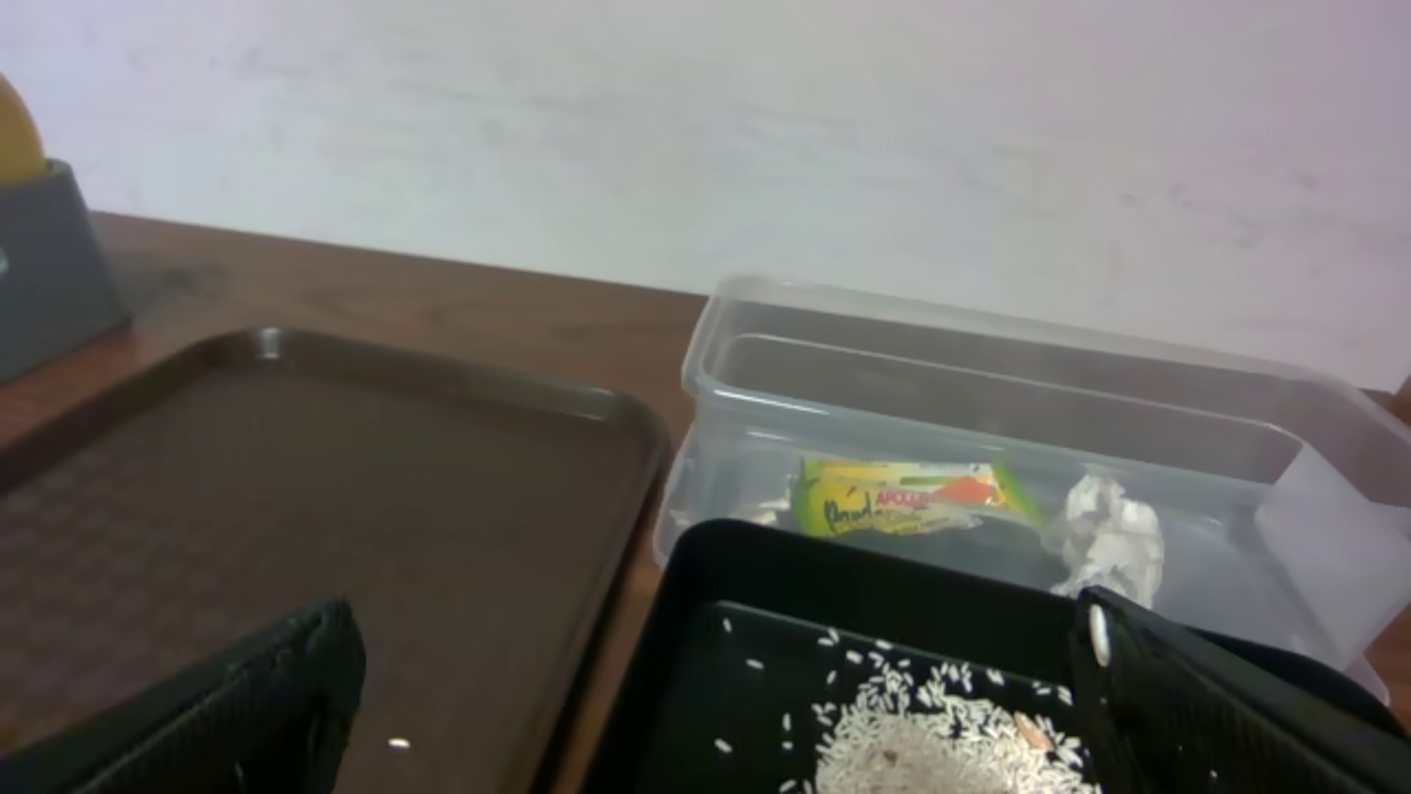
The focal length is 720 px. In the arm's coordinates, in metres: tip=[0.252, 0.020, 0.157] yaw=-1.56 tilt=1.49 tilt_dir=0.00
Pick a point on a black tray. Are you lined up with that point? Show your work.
Black tray: pixel (785, 583)
Spot straight below the gripper: below the picture
Offset right in the picture: about 0.050 m
Offset up in the picture: about 0.167 m
Picture right, in the arm's axes = (cos(yaw), sin(yaw)) = (cos(-1.56), sin(-1.56)) = (0.011, -1.000)
Picture up, in the arm's axes = (-sin(yaw), cos(yaw)) = (1.000, 0.011)
Move = offset right * picture right + offset up * picture up = 0.050 * (0.011, -1.000) + 0.167 * (1.000, 0.011) = (0.168, -0.048) m
New position = tip + move = (0.252, 0.020) + (0.168, -0.048) = (0.420, -0.028) m
Length of the move = sqrt(0.168^2 + (-0.048)^2) = 0.175 m
Lined up (within 0.02 m)? 0.175 >= 0.02, so no
